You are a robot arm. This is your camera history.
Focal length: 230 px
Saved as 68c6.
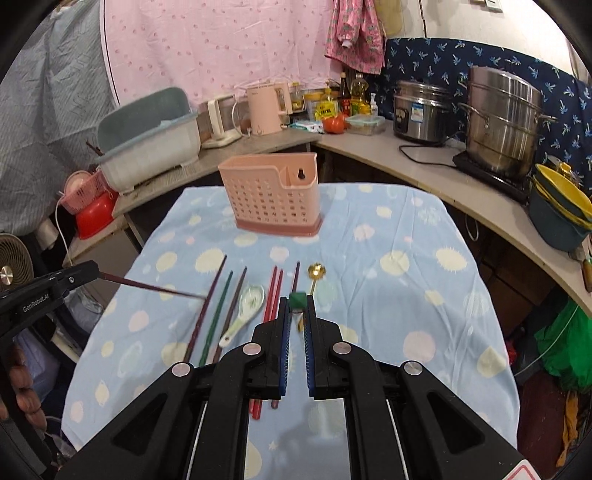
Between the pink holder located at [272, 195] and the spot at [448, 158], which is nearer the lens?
The pink holder located at [272, 195].

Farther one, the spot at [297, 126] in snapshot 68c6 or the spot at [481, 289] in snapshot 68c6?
The spot at [297, 126] in snapshot 68c6.

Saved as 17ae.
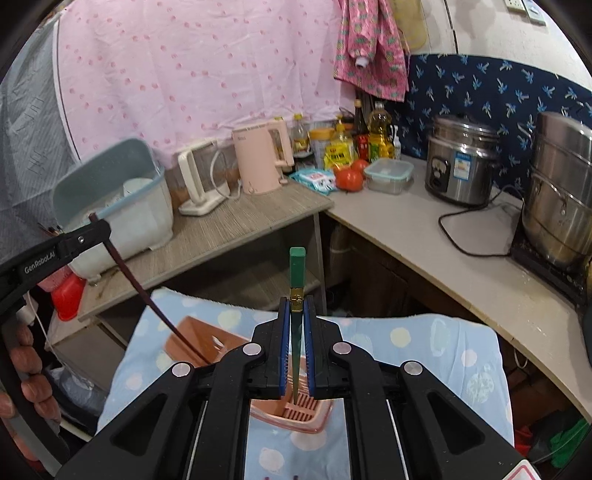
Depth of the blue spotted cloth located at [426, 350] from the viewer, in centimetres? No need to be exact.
Approximately 29 cm.

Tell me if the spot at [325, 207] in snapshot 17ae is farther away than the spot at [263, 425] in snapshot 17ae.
Yep.

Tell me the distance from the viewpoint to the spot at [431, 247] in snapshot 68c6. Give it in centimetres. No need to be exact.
Approximately 36 cm.

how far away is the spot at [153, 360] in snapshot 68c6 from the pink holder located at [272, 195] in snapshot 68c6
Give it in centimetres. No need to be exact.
Approximately 34 cm.

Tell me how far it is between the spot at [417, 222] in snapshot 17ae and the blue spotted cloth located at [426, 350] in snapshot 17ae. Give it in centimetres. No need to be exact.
Approximately 36 cm.

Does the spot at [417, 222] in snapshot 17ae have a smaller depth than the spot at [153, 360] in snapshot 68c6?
Nope.

